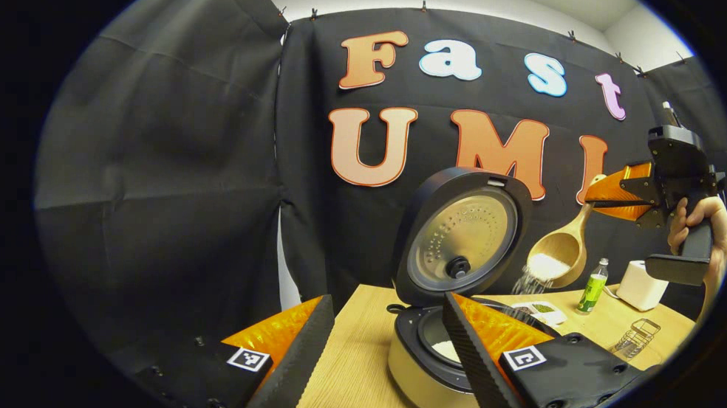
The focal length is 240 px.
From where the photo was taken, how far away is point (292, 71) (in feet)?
2.73

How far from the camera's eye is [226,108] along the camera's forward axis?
60.0 cm

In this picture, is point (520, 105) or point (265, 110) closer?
point (520, 105)

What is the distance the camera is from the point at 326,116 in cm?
83.3

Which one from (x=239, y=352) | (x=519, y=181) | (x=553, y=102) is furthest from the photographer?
(x=553, y=102)

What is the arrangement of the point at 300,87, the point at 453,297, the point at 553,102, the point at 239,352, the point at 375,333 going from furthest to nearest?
the point at 300,87 > the point at 553,102 > the point at 375,333 > the point at 453,297 > the point at 239,352

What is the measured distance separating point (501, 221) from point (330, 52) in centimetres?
96.1

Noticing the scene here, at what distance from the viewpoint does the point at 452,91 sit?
2.252 ft

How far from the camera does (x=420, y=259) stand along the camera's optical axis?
1.067 ft

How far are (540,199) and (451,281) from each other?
0.55m

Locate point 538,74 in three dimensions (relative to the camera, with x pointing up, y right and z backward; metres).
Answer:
(0.565, 0.660, -0.583)

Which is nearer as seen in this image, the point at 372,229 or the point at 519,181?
the point at 519,181

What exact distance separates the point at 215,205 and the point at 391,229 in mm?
575

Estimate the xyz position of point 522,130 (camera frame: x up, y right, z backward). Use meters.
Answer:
(0.282, 0.529, -0.625)

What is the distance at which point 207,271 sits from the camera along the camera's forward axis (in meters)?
0.55

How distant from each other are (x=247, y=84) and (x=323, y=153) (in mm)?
430

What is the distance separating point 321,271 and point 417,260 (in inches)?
29.17

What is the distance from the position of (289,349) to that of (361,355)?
1.361ft

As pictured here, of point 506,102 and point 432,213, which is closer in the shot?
point 432,213

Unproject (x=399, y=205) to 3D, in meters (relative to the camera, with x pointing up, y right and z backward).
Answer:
(-0.006, 0.119, -0.781)

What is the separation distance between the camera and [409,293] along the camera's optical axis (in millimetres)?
336

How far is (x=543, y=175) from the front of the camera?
624mm

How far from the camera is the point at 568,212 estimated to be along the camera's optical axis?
608 millimetres
